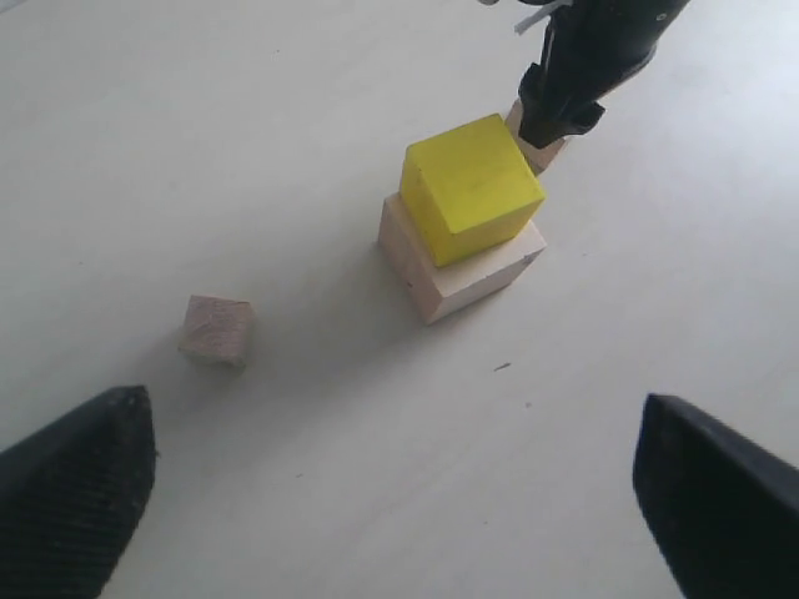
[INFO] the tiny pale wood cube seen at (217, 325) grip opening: 4.2 cm.
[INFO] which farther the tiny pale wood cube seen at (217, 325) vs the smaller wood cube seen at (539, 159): The smaller wood cube.
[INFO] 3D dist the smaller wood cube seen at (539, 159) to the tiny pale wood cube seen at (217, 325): 28.3 cm.
